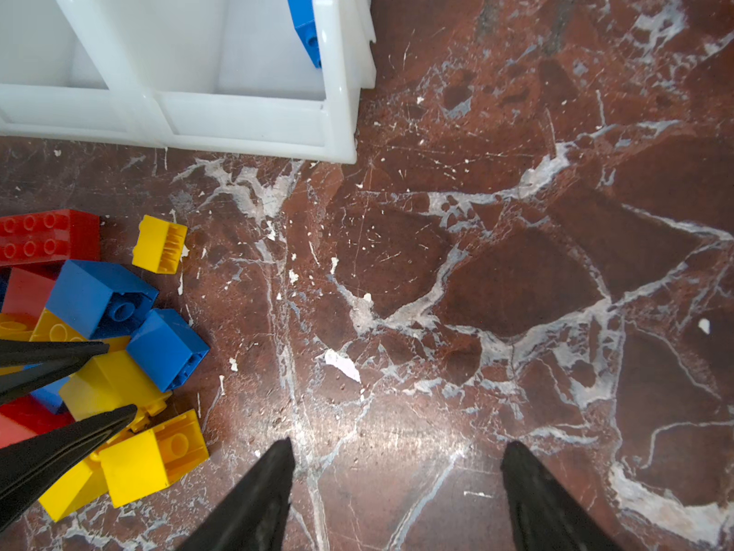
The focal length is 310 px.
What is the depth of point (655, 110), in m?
0.173
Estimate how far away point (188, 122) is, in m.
0.171
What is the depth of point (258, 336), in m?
0.203
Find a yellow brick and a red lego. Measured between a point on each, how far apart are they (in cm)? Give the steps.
Yellow brick: at (162, 236), depth ≈ 19.8 cm
Red lego: at (54, 236), depth ≈ 20.9 cm
Difference across the image ≈ 8.1 cm
Depth difference = 20.9 − 19.8 = 1.1 cm
Total distance = √(difference across the image² + depth difference²) = √(8.1² + 1.1²) = 8.2 cm
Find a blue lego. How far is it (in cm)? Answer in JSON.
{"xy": [100, 299], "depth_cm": 18.5}
